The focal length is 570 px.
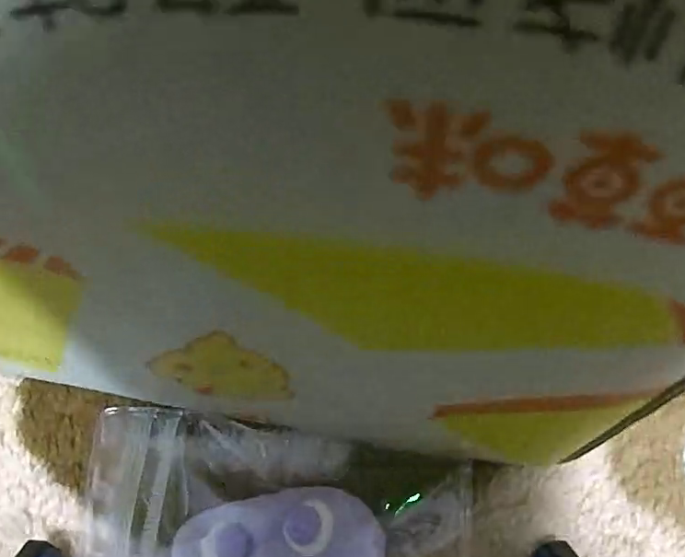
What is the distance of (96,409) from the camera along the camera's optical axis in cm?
10.9

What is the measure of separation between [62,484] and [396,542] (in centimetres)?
6.9

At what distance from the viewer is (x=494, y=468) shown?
0.103 metres

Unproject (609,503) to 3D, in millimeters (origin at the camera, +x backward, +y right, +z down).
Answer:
(-98, 54, 42)

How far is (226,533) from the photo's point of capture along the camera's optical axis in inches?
3.74

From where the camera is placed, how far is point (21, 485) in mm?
100

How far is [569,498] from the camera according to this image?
99 mm

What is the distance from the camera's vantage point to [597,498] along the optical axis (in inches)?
3.88

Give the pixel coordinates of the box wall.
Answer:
(299, 98)

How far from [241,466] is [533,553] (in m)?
0.058

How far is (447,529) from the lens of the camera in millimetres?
97

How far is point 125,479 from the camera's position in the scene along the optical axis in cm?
10.2

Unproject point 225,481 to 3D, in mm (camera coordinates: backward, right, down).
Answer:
(-101, -22, 38)
